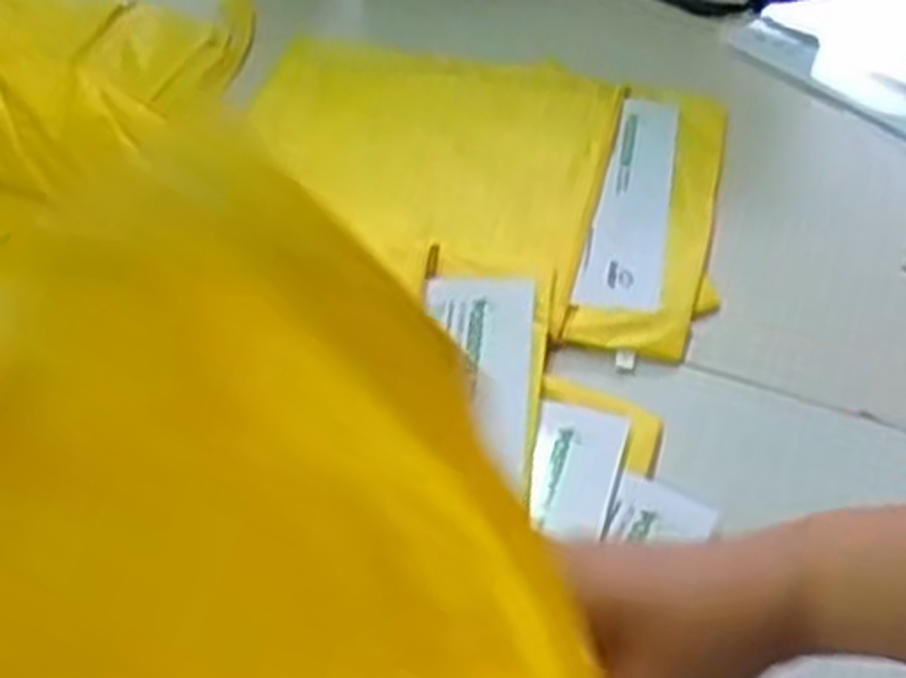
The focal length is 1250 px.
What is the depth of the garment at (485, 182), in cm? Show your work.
Endpoints: (246, 118), (715, 216)
Actual size ≈ 30.3 cm
Apparent size = √((715 − 246)² + (216 − 118)²) = 479 px
Distance from the camera = focal length × actual size / apparent size = 1250 × 30.3 / 479 = 79.1 cm
